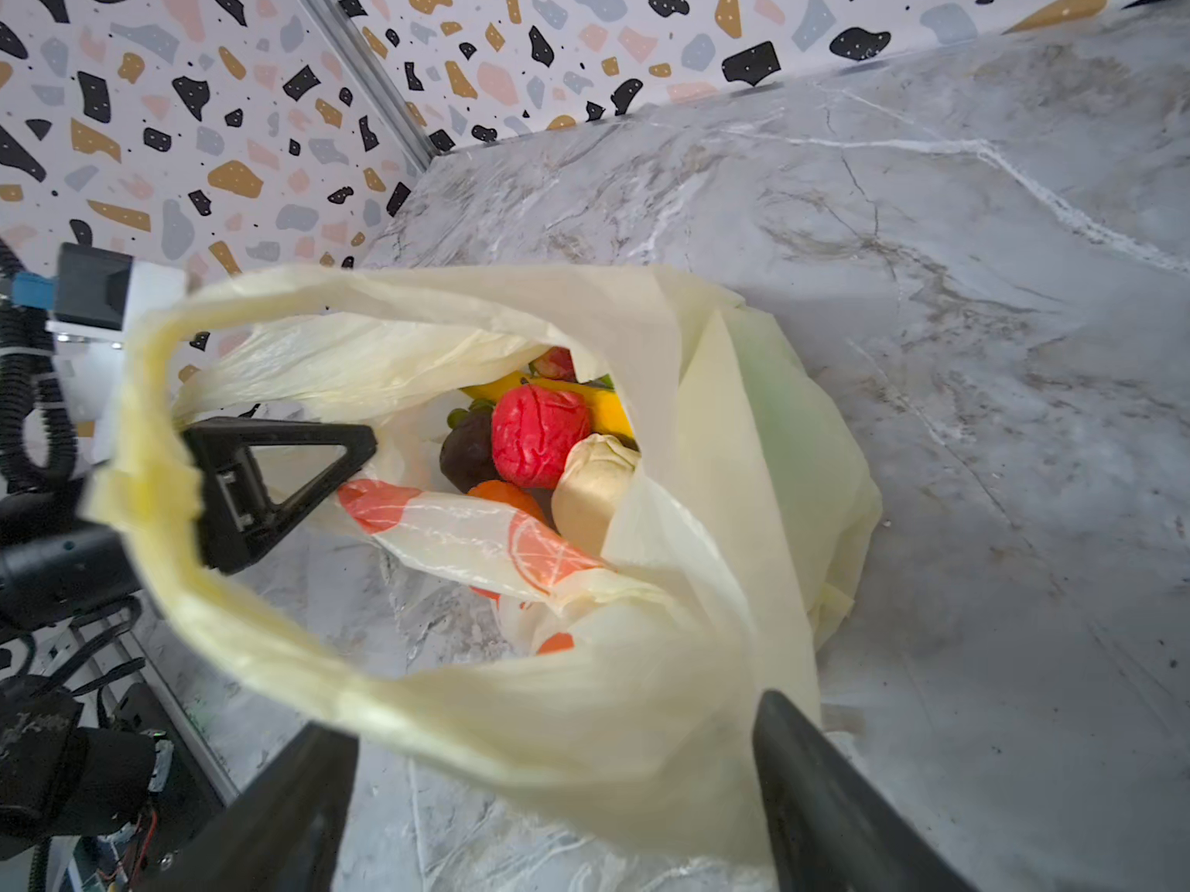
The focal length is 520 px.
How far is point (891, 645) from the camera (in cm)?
24.7
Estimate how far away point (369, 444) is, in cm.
26.9
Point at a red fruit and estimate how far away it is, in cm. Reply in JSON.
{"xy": [544, 419], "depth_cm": 33.4}
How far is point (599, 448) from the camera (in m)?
0.32
